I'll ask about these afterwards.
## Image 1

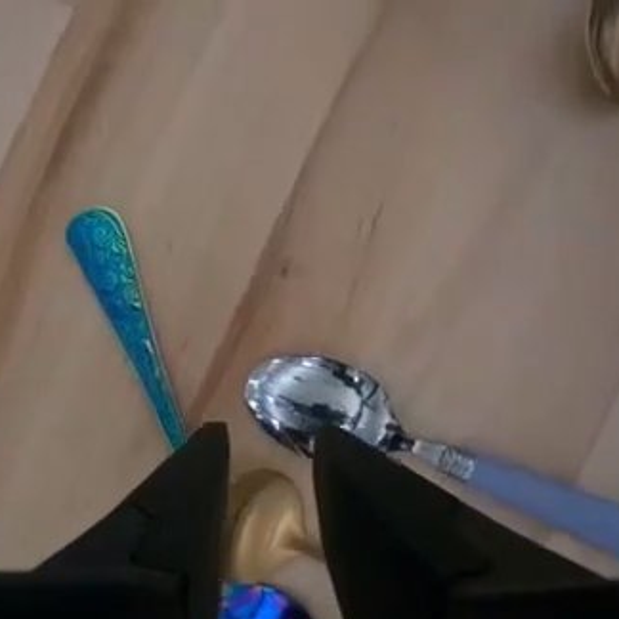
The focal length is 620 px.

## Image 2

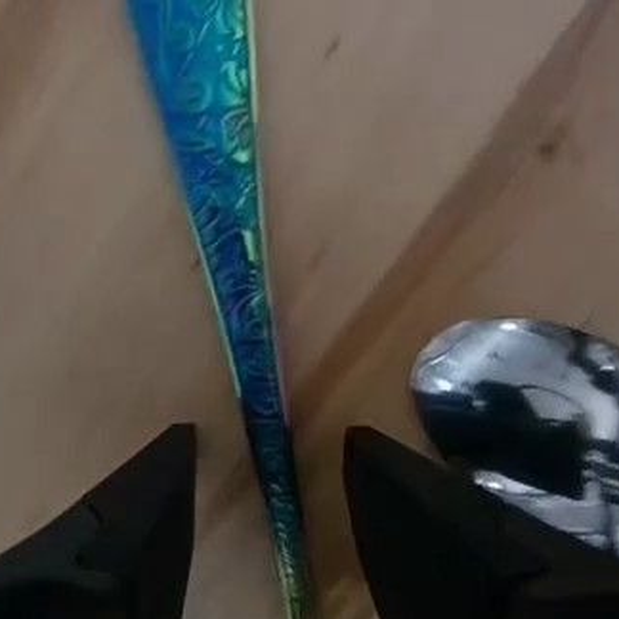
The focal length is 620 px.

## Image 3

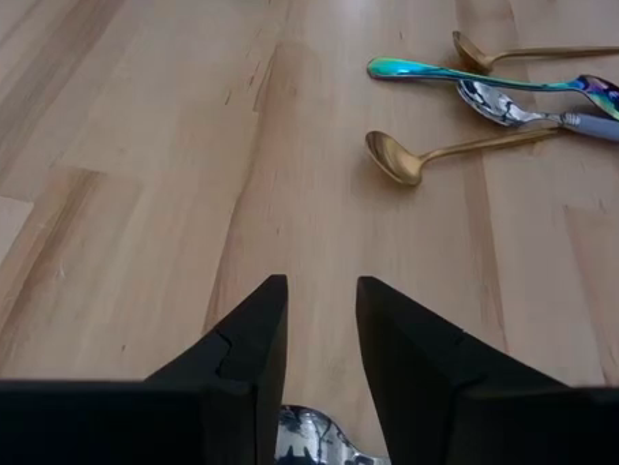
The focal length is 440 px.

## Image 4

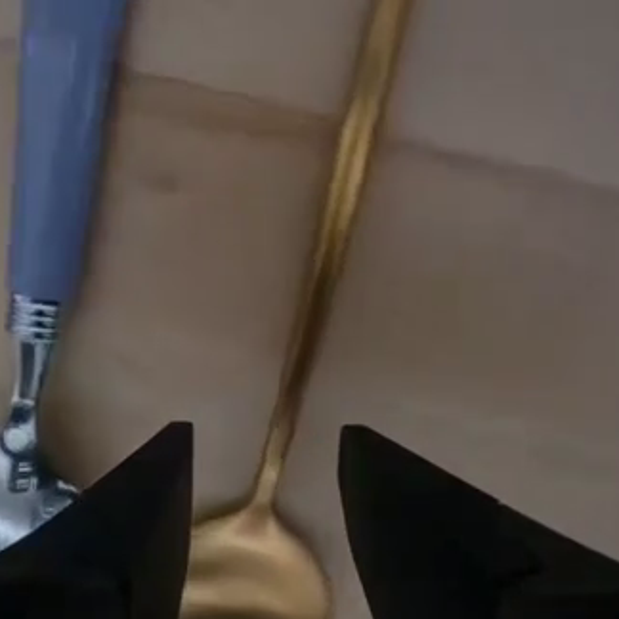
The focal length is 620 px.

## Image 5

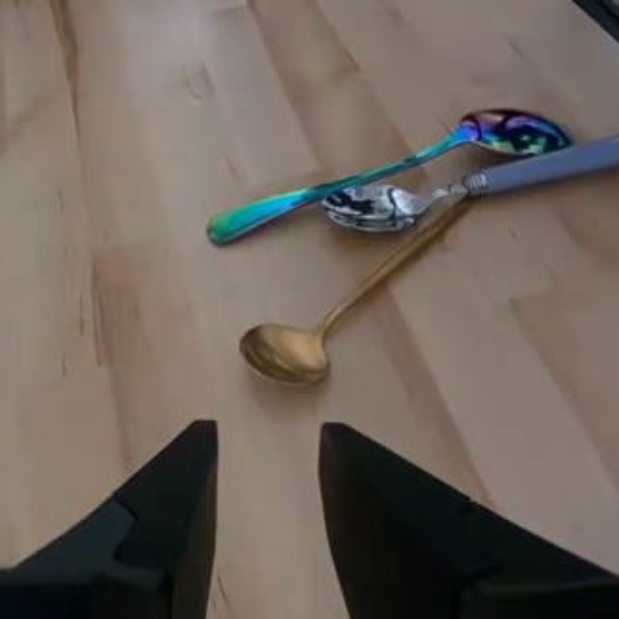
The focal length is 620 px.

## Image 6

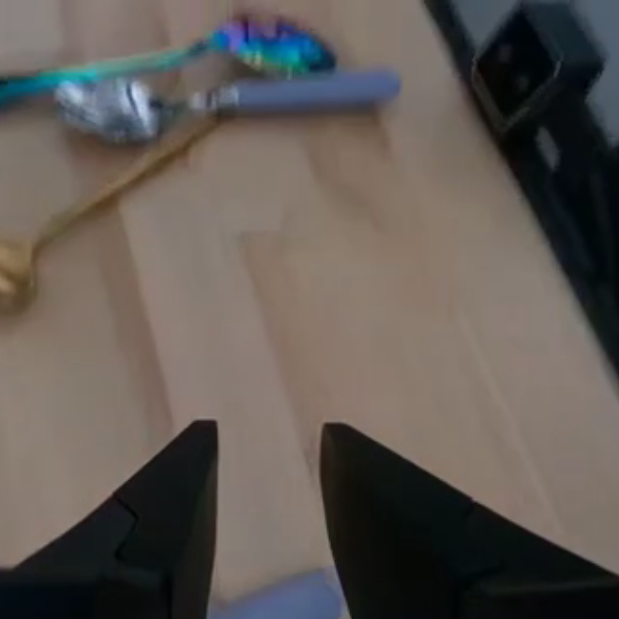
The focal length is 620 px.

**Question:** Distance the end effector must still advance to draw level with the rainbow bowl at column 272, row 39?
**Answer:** 0.237 m

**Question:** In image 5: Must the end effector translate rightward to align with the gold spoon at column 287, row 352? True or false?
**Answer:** true

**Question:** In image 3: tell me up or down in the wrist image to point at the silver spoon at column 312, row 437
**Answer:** down

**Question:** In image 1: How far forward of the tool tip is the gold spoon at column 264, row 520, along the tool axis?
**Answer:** 0.079 m

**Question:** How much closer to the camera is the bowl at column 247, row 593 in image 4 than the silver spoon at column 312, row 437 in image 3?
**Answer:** 0.030 m

